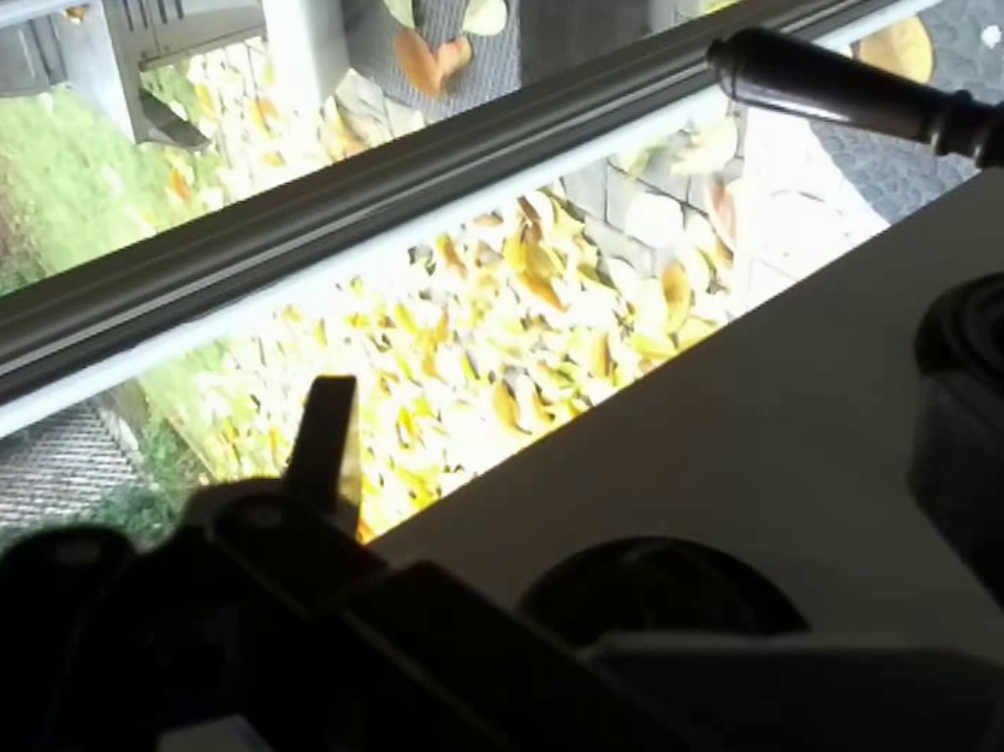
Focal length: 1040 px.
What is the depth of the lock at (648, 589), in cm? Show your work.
True span ≈ 5.1 cm
Opposite edges: (522, 598), (772, 581)
Span in the image = √((772 − 522)² + (598 − 581)²) = 251 px
Distance = focal length × true span / span in the image = 1040 × 5.1 / 251 = 21.1 cm
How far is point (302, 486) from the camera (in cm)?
12.5
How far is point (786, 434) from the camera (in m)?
0.257
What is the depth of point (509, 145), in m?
0.419
